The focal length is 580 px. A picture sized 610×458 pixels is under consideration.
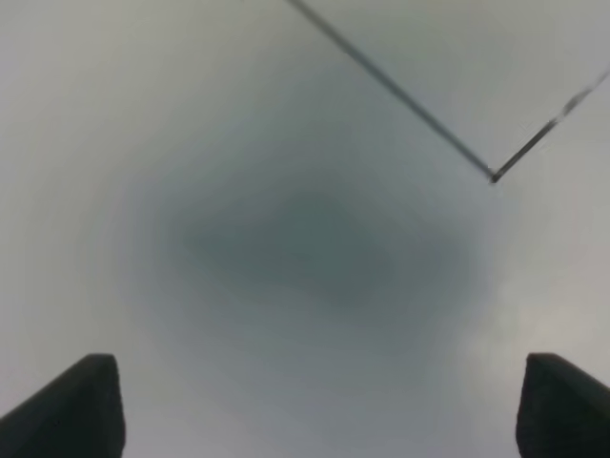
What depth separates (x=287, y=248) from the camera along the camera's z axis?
272 millimetres

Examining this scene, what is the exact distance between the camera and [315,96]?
0.266 m

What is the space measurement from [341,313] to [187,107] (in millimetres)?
121

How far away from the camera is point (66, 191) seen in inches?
11.17

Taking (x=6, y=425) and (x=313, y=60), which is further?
(x=313, y=60)

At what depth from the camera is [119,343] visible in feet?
0.927

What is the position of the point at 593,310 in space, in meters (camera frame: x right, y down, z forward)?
(0.125, 0.034, 0.257)

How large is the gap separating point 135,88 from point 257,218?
0.085m

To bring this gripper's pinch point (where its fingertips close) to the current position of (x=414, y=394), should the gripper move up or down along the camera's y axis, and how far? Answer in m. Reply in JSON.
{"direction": "down", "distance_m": 0.044}

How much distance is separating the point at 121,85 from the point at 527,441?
0.236 meters

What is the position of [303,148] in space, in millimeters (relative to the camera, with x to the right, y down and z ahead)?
(-3, -39, 268)

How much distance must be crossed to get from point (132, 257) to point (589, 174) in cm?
21.2

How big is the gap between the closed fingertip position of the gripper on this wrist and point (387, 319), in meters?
0.147

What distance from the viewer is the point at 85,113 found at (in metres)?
0.281

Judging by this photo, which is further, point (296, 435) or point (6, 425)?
point (296, 435)

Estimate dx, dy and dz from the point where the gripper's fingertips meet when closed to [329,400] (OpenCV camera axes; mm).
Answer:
(6, 48, 148)

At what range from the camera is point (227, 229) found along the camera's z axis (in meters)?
0.274

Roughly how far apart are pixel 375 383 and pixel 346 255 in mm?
61

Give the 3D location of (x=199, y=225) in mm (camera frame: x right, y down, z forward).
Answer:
(-53, -3, 275)

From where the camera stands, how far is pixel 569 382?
10.6 centimetres

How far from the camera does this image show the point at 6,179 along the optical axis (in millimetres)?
287

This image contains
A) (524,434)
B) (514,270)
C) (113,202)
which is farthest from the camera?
(113,202)

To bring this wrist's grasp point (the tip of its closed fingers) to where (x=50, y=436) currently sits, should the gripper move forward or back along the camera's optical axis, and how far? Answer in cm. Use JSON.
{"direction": "back", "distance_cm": 3.3}

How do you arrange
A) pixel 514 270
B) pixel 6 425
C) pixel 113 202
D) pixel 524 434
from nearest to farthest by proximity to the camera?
pixel 6 425, pixel 524 434, pixel 514 270, pixel 113 202

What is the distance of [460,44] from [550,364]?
0.181 meters

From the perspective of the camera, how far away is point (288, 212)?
271mm

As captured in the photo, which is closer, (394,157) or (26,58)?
(394,157)
